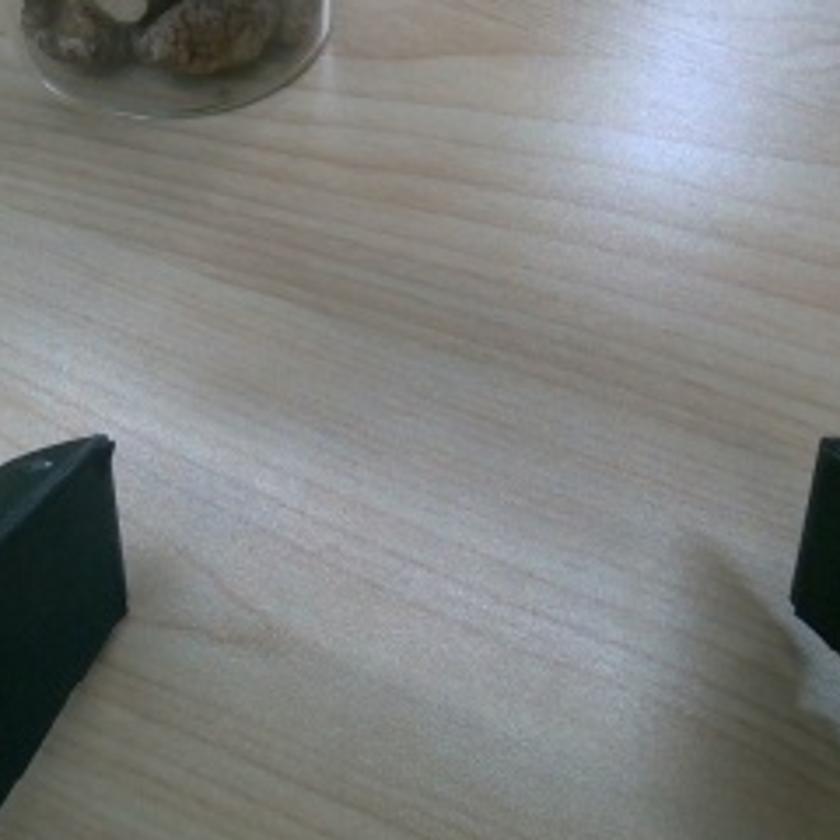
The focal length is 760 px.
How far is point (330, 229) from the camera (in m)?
0.131
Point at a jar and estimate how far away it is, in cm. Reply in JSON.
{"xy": [134, 57], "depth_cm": 13.2}
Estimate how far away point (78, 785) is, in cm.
8.7
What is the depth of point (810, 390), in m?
0.119
